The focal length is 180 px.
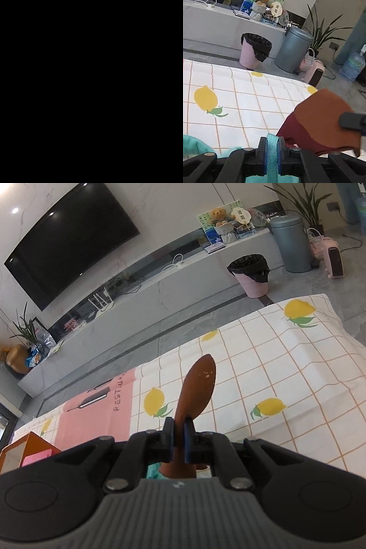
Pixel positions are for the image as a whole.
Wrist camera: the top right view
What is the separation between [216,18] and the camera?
1357 millimetres

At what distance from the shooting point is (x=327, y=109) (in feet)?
0.73

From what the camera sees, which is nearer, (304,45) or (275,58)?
(304,45)

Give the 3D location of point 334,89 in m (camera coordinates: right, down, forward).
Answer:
(0.648, -0.025, 1.863)

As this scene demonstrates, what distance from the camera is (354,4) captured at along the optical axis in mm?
1944

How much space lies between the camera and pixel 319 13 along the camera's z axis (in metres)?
1.90

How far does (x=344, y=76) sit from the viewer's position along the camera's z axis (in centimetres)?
242.5

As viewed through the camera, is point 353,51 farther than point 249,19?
Yes

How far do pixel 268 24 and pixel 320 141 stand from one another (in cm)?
158.9

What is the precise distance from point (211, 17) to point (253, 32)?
402 mm

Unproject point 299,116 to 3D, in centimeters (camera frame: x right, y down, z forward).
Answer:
(3.3, 3.3, 23.1)

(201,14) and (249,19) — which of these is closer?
(201,14)

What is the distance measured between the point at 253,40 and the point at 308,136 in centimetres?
128.1

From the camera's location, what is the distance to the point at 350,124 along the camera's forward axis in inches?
7.09

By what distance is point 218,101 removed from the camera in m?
0.33

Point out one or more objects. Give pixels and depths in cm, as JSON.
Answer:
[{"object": "lemon-check cloth", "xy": [249, 106], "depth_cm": 35.8}]

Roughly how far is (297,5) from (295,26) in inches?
11.63

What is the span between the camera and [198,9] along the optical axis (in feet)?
4.11
